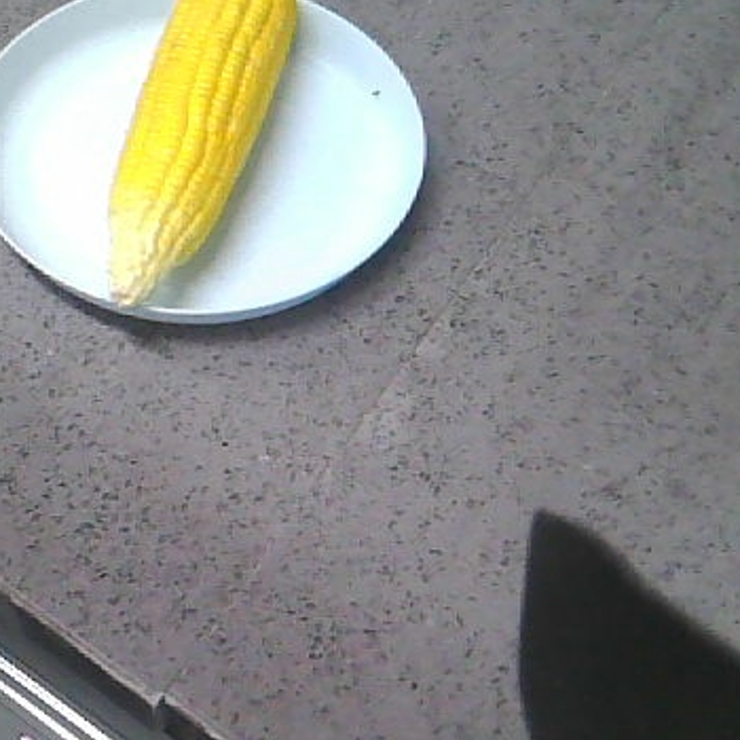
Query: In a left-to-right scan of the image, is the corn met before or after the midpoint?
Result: before
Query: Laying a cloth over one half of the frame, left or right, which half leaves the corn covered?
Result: left
